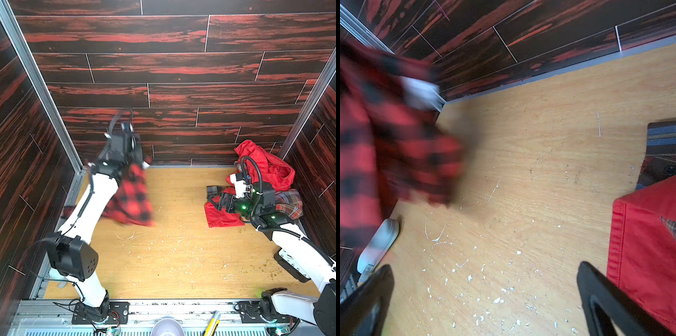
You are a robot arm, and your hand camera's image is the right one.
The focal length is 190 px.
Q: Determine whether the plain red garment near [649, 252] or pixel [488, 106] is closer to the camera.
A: plain red garment near [649, 252]
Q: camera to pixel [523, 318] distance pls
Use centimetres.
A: 28.8
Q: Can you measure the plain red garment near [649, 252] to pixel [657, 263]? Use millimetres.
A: 12
